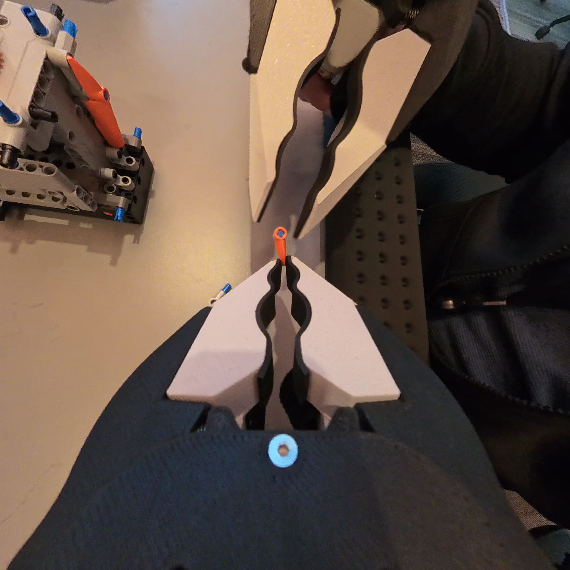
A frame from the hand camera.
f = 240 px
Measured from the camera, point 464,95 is 8.9 in away.
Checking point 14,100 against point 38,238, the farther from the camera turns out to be point 38,238.
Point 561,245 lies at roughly 7.0 in from the camera.
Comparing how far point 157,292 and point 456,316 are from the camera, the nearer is point 157,292.
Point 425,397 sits 2.5 in from the camera.
